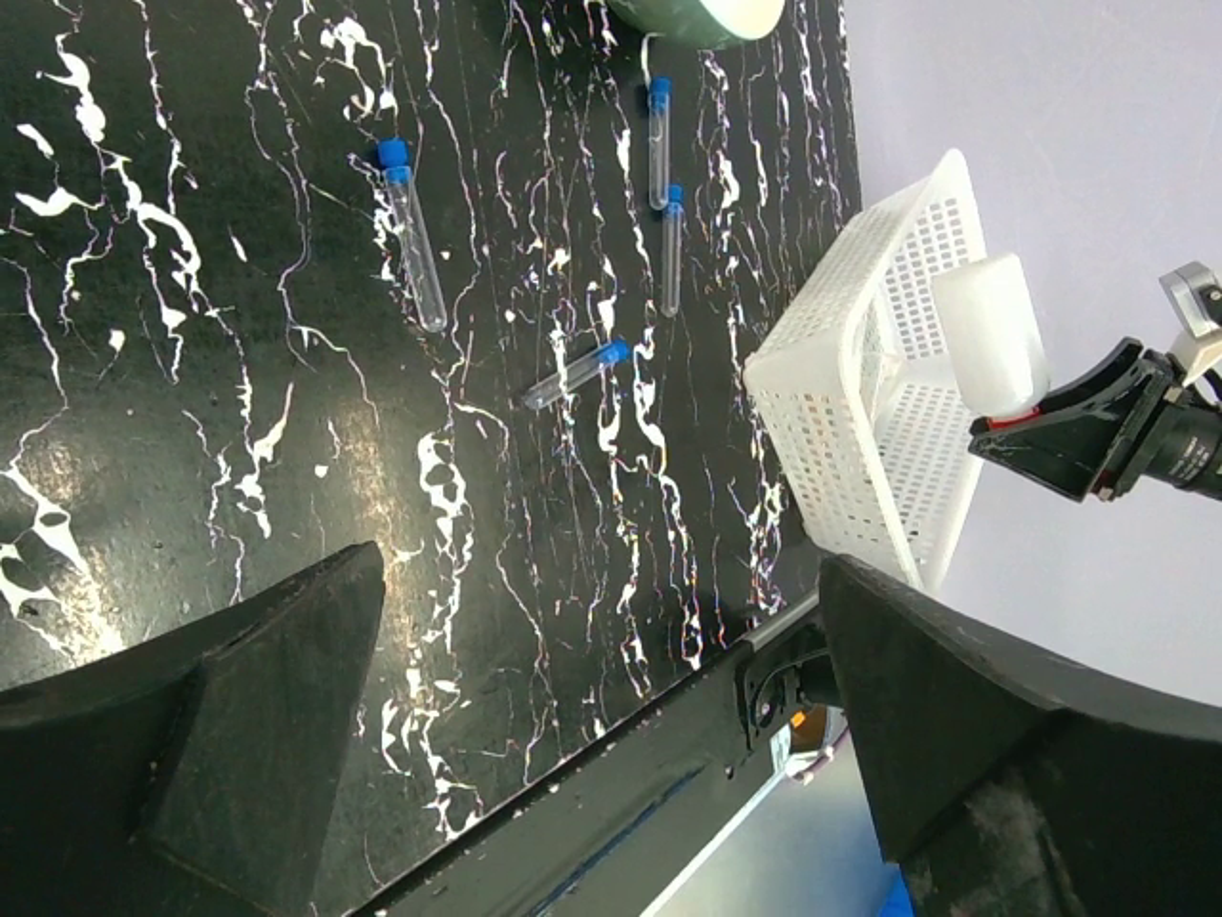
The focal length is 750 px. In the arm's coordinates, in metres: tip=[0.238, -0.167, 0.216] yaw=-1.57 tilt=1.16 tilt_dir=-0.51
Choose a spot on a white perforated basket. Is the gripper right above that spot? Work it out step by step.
White perforated basket: pixel (850, 381)
Where the gripper would land: (200, 530)
Gap right in the picture: about 0.355 m
Gap up in the picture: about 0.098 m
Picture right, in the arm's axes = (cos(yaw), sin(yaw)) = (cos(-1.57), sin(-1.57)) = (0.001, -1.000)
Picture up, in the arm's axes = (-sin(yaw), cos(yaw)) = (1.000, 0.001)
Move = gap right * picture right + gap up * picture up = 0.355 * (0.001, -1.000) + 0.098 * (1.000, 0.001) = (0.098, -0.355) m
Goal = tip + move = (0.238, -0.167) + (0.098, -0.355) = (0.336, -0.522) m
Distance to move = sqrt(0.098^2 + (-0.355)^2) = 0.368 m
Lined up (within 0.02 m)? 0.368 >= 0.02, so no
